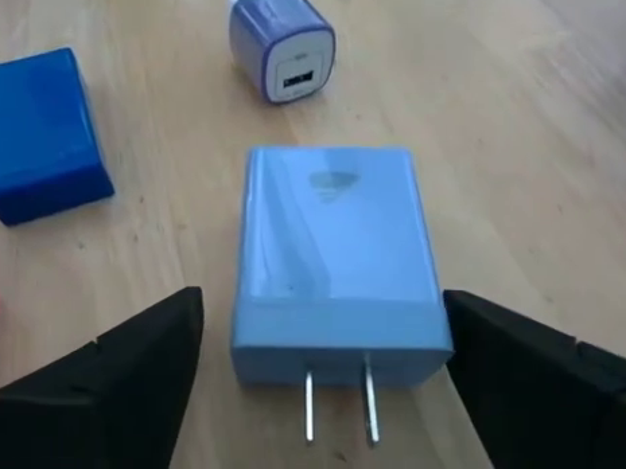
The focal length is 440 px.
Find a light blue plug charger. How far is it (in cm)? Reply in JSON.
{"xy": [334, 256], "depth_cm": 9.5}
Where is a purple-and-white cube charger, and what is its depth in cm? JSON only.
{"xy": [280, 40], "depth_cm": 14.1}
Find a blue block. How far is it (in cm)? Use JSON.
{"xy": [38, 135], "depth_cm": 13.1}
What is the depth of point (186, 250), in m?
0.127
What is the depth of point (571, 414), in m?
0.063
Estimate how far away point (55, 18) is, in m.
0.196
